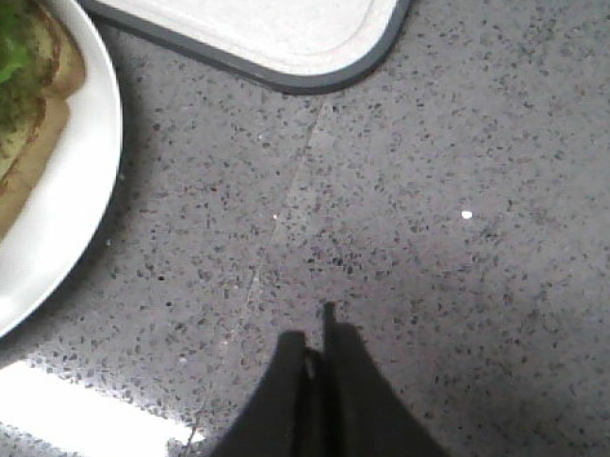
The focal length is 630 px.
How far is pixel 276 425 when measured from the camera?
82 mm

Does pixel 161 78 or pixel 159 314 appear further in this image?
pixel 161 78

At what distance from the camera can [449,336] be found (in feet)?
0.820

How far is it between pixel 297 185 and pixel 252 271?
41mm

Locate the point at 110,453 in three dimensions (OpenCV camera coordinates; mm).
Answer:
(-71, 81, 235)

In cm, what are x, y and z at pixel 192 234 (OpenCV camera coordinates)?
(-4.5, 0.2, 25.6)

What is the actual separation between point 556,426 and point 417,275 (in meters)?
0.075

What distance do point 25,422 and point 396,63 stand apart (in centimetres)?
20.6

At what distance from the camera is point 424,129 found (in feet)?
0.888

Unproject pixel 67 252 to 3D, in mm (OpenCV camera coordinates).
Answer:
(-89, 9, 240)

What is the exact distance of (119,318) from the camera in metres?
0.247

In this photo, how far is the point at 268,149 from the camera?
26.6 centimetres

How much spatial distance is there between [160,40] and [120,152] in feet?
0.201

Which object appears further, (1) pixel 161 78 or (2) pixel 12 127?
(1) pixel 161 78

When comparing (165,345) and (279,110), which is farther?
(279,110)

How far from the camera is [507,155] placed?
269 mm

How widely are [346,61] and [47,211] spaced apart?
0.137 metres

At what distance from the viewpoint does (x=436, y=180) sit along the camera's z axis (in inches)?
10.45

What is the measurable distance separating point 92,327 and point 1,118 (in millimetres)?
86

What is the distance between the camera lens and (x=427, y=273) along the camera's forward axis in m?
0.256

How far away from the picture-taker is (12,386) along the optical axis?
0.240m
